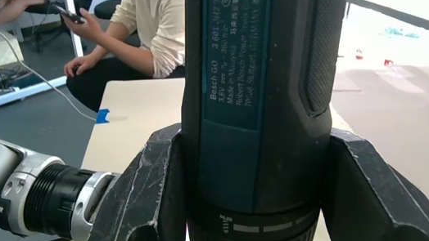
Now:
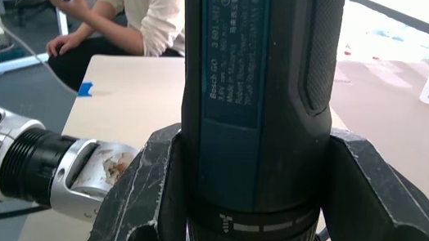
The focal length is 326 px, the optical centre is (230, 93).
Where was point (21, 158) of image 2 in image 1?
[43, 194]
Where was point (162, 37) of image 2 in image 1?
[172, 55]
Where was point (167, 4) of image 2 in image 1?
[175, 24]
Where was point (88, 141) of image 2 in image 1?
[103, 174]
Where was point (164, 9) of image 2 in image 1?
[173, 28]
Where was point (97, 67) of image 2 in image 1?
[113, 93]
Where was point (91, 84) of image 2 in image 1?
[107, 110]
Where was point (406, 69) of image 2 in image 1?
[418, 74]
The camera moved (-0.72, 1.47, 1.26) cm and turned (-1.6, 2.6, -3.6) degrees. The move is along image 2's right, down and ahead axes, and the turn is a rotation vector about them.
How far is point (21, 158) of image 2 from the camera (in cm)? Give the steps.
Match in image 1: (43, 194)
Lens distortion: small
Without the rotation = (43, 194) rotated by (1.6, -2.6, 3.6) degrees = (18, 174)
Shift in y = 174 − 158 = 16 px
Pixels from centre = 174 − 93 = 81 px
Depth = (focal length × move down − pixels from centre × move ahead) ÷ shift = (326 × 1.47 − 81 × 1.26) ÷ 16 = (479.22 − 102.06) ÷ 16 = 377.16 ÷ 16 = 23.6 cm
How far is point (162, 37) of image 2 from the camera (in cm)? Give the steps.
Match in image 1: (172, 55)
Lens distortion: small
Without the rotation = (172, 55) rotated by (1.6, -2.6, 3.6) degrees = (159, 41)
Shift in y = 41 − 37 = 4 px, too small to triangulate
Estimated depth ≈ 112.1 cm
